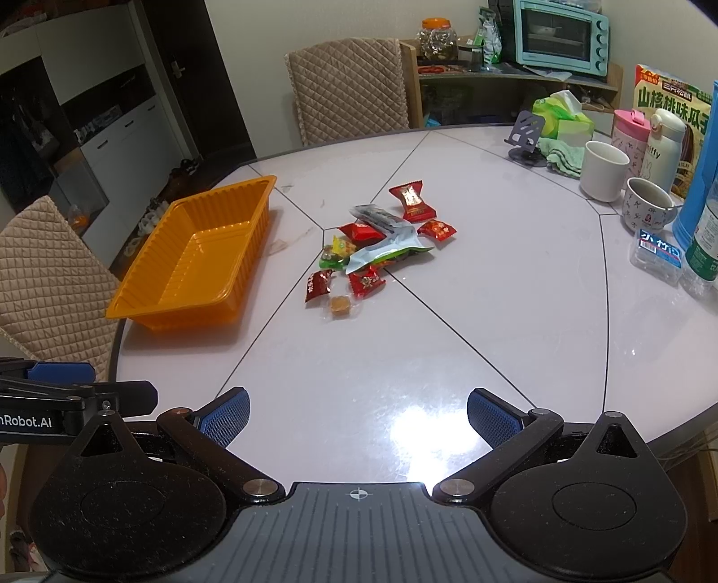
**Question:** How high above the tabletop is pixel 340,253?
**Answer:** Its height is 23mm.

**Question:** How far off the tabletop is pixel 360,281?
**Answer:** It's 21mm up.

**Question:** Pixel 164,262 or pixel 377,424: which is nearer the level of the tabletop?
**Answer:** Pixel 377,424 is lower.

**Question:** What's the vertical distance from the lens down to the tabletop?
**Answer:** It's 292mm up.

